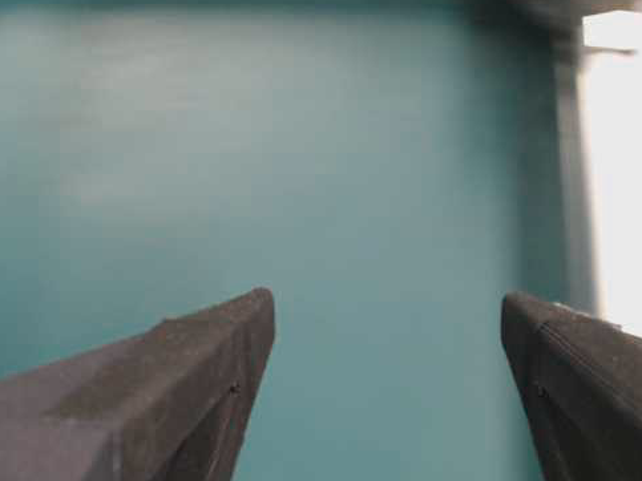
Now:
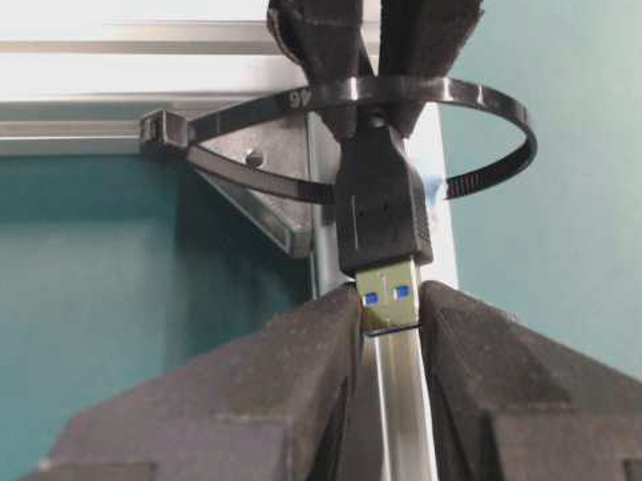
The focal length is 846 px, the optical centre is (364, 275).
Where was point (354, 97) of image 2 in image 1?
out of view
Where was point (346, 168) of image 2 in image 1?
out of view
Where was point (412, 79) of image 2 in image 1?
out of view
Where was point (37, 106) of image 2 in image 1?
out of view
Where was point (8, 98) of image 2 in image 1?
out of view
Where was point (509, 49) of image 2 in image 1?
out of view
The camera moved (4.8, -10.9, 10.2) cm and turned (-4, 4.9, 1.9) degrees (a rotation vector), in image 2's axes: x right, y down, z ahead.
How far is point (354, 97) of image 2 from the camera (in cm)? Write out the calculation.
Same point in image 1: out of view, so can't triangulate
Depth ≈ 13.0 cm
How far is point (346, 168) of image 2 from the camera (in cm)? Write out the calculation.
Same point in image 1: out of view, so can't triangulate
Depth ≈ 14.6 cm
